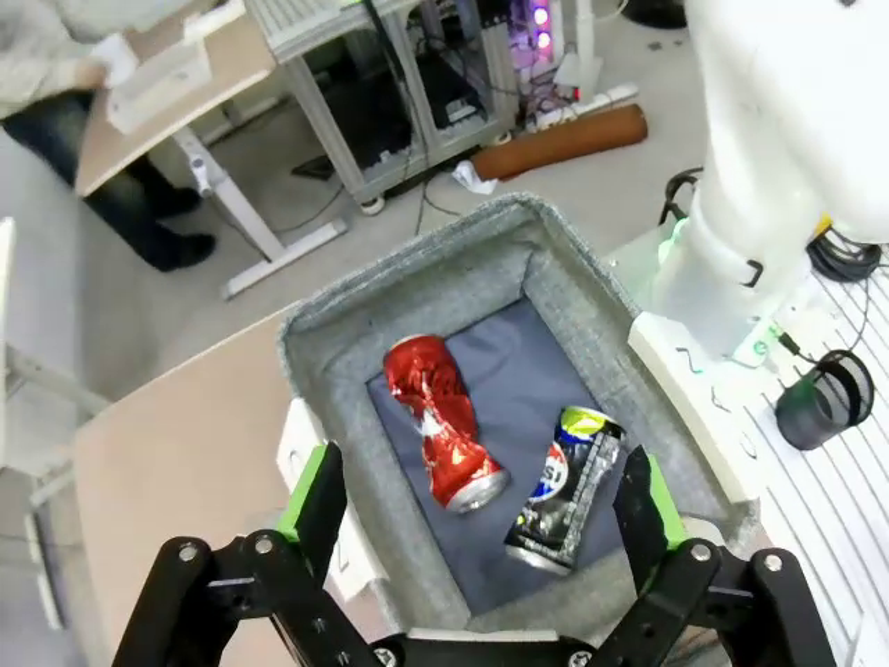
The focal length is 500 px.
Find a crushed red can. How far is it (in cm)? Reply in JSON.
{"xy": [467, 478], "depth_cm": 33.1}
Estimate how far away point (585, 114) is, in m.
1.61
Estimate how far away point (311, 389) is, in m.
0.37
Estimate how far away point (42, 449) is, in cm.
139.2
